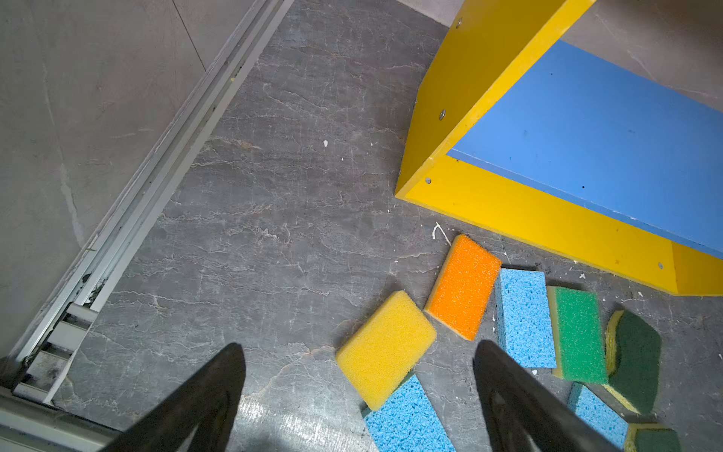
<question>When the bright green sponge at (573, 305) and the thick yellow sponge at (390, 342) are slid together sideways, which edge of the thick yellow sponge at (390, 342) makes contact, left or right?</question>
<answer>right</answer>
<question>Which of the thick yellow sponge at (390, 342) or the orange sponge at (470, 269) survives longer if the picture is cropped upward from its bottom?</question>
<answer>the orange sponge</answer>
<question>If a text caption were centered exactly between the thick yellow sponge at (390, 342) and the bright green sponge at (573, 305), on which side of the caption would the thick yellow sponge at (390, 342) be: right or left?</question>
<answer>left</answer>
